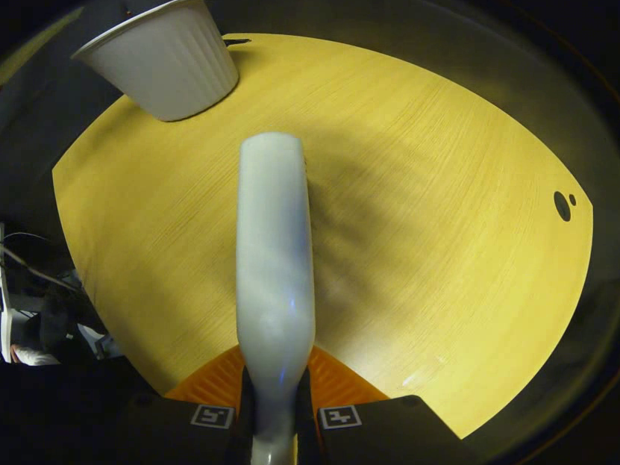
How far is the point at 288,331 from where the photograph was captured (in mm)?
92

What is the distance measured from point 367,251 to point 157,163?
29.4 cm

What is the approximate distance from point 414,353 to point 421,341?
0.014 meters

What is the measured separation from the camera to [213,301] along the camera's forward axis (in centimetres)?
20.8

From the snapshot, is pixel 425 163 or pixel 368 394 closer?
pixel 368 394

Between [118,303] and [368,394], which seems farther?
[118,303]

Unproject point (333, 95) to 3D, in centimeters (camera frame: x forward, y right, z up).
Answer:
(27.2, 3.9, 21.1)

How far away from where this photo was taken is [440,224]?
0.210 meters

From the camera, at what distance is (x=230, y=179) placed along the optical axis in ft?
0.796

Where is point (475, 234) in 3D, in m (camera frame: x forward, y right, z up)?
(0.204, 0.174, 0.001)

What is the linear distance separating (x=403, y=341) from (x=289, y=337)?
0.152 meters

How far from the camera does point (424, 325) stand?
0.625 ft

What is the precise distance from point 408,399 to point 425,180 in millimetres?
221

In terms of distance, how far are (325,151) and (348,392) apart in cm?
23.6

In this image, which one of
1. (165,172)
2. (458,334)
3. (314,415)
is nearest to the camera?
(314,415)

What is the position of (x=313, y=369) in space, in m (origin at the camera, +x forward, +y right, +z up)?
(0.101, 0.005, -0.077)

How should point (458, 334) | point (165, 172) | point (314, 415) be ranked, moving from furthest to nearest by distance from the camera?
1. point (165, 172)
2. point (458, 334)
3. point (314, 415)

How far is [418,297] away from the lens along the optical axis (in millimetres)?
196

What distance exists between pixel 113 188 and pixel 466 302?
48.5 centimetres

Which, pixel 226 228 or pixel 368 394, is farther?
pixel 226 228

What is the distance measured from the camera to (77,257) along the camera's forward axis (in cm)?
23.6

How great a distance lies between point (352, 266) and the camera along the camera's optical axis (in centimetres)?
20.9

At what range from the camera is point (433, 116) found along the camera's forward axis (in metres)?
0.255
